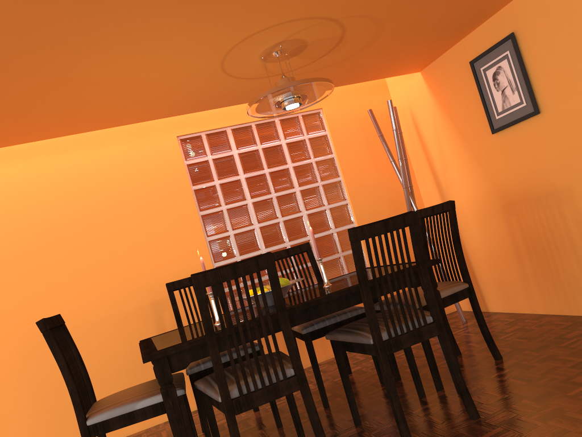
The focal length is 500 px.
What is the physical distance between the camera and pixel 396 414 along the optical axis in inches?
70.1

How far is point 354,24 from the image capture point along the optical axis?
7.77ft

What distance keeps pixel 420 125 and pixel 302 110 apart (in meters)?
0.86

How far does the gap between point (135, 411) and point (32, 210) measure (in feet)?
5.43

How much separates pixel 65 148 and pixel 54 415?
157 cm

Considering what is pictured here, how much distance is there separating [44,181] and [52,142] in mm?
247

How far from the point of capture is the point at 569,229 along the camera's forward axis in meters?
2.68

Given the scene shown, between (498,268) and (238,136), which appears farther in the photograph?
(238,136)

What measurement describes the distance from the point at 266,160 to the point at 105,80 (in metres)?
1.49

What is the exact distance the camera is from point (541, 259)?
9.53 ft

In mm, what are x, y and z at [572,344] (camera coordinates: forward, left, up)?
(2342, -1306, -585)

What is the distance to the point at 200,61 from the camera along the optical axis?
2278mm

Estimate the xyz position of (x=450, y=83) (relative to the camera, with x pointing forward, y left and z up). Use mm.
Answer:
(3234, -1027, 866)

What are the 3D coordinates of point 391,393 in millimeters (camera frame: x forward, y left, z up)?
(1793, -359, -622)

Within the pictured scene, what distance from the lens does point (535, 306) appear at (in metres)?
3.04

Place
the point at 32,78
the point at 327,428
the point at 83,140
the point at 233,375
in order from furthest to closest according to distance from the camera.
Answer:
1. the point at 83,140
2. the point at 327,428
3. the point at 32,78
4. the point at 233,375

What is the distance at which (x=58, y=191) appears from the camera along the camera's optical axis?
306 cm

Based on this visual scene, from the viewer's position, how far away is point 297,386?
170 cm

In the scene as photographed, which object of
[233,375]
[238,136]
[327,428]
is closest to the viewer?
[233,375]

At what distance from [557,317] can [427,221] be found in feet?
3.16

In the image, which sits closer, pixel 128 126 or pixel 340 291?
pixel 340 291

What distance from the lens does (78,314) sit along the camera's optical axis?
2998mm

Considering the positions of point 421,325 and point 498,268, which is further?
point 498,268
